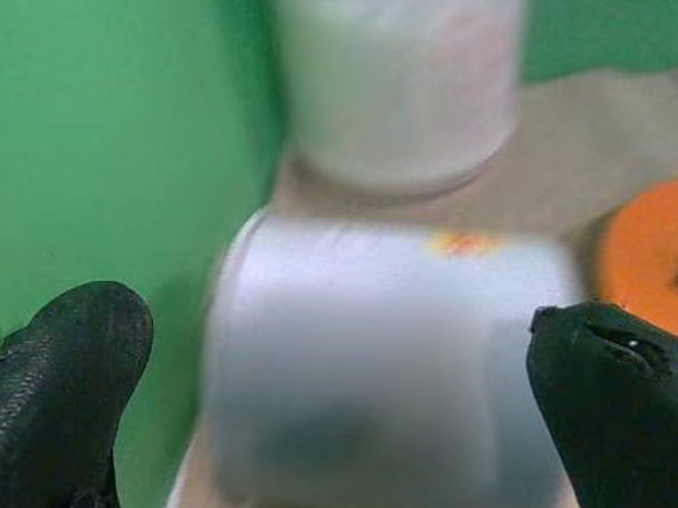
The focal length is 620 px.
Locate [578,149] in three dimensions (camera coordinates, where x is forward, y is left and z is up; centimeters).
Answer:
(33.0, -12.3, 5.4)

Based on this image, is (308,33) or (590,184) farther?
(590,184)

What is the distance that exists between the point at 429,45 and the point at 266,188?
4.07 inches

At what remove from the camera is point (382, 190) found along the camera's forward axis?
290mm

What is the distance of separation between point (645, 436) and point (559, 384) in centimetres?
1.9

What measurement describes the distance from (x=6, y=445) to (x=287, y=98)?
0.778ft

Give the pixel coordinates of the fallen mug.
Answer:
(388, 358)

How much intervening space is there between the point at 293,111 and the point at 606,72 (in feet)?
0.619

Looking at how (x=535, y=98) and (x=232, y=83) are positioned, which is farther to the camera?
(x=535, y=98)

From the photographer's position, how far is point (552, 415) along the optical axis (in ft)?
0.311

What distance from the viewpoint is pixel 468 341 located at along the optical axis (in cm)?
12.8

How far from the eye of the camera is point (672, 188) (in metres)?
0.283

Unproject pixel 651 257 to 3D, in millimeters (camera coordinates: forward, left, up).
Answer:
(260, -126, -2)

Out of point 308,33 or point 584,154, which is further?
point 584,154

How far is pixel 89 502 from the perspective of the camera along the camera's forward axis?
7.2 cm

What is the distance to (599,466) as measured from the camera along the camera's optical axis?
8.4 cm

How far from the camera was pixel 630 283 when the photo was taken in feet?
0.820

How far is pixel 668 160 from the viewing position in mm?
317
